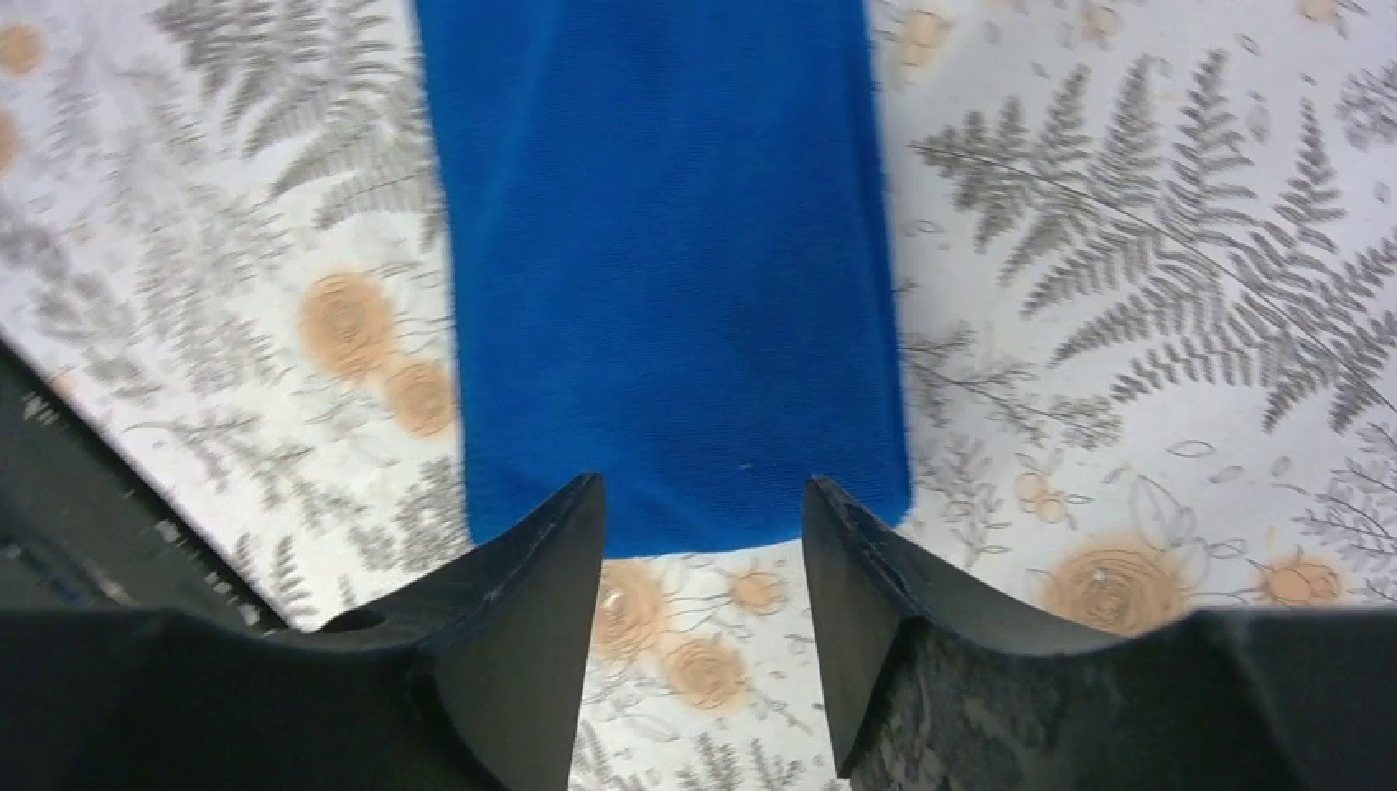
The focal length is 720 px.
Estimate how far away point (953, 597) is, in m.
0.083
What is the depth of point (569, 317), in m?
0.249
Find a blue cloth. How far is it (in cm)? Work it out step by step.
Location: (656, 135)
Opposite edges: (455, 287), (885, 243)
Size in the image = √((885 - 455)² + (287 - 243)²) = 432 px
Real size ≈ 15.0 cm
Depth = focal length · real size / size in the image = 720 · 15.0 / 432 = 25.0 cm
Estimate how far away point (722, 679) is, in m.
0.263
